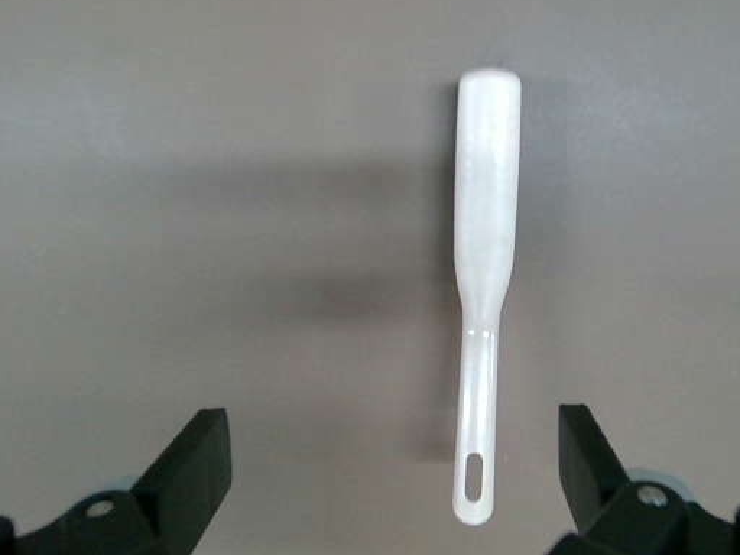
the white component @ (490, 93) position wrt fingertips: Right by 2 in, up by 4 in, forward by 7 in
